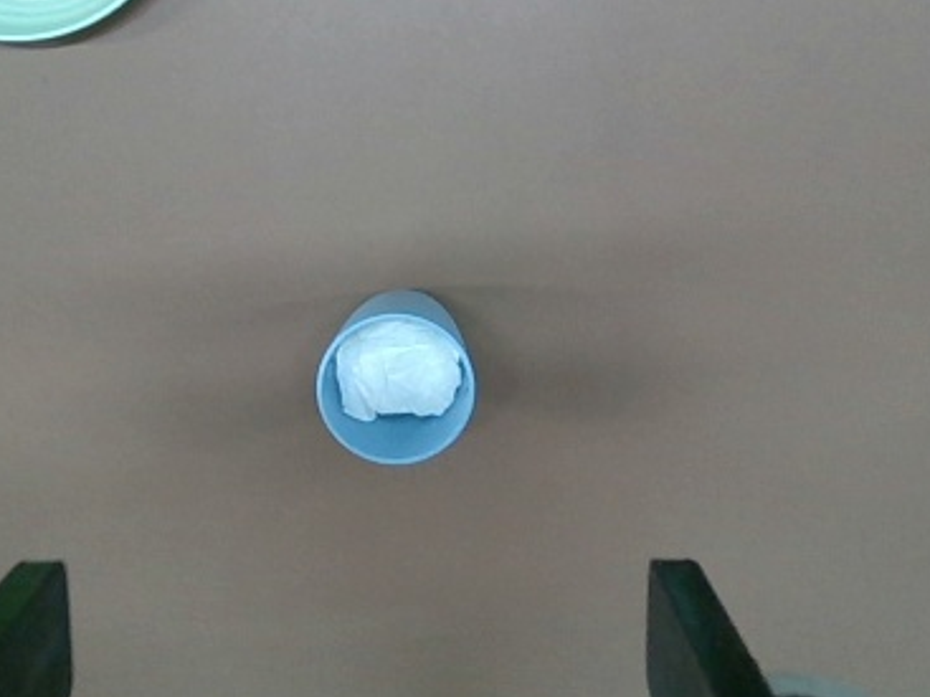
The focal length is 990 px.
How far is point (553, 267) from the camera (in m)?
0.585
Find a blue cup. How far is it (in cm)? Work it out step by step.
Pixel: (391, 439)
Endpoints: (339, 441), (456, 324)
Size in the image = √((456 − 339)² + (441 − 324)²) = 165 px
Physical size ≈ 8.5 cm
Distance from the camera = focal length × physical size / size in the image = 990 × 8.5 / 165 = 51.0 cm
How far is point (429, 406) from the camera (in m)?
0.536
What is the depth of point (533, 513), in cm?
61.1
